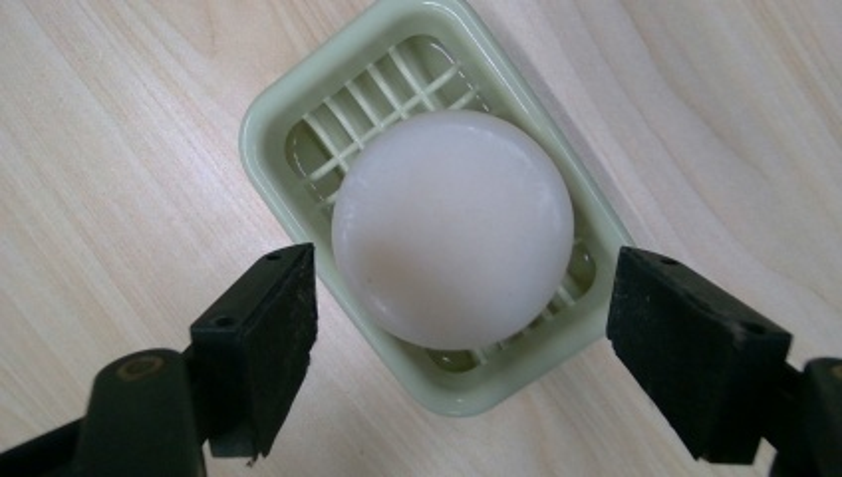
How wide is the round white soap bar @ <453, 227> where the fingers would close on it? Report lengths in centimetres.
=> Maybe 6.4 centimetres.
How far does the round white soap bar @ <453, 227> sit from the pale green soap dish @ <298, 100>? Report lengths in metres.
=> About 0.065 metres apart.
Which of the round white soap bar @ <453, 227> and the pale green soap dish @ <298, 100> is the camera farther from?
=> I think the pale green soap dish.
